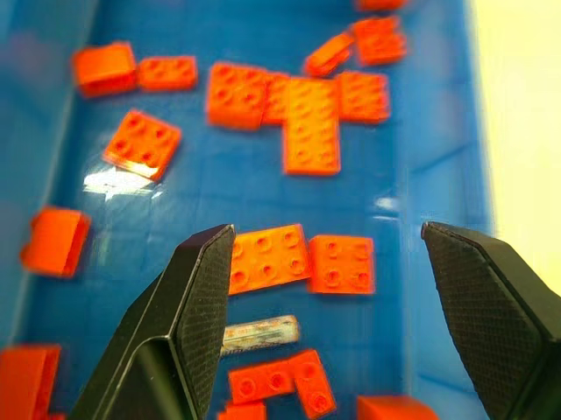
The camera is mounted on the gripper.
Depth of the batteries seen at (x=261, y=333) from the viewer? Answer in a sentence.
It's roughly 0.167 m from the lens.
What's the camera depth reading for pixel (x=282, y=130)? Tell me briefly.
Roughly 0.208 m from the viewpoint.
Depth of pixel (x=379, y=400) from the viewer? Answer in a sentence.
The depth is 0.168 m.
Estimate how far from the lens pixel (x=79, y=255) is. Tell me briefly.
Close to 0.169 m.
how far away is pixel (x=468, y=90) from the camera in this shot
Tell me briefly.
0.170 m from the camera.
what depth is pixel (x=332, y=260) at
Answer in a sentence.
I'd say 0.184 m.
Give me the range from the camera to pixel (x=85, y=318). Tell me briefly.
Roughly 0.160 m from the viewpoint.
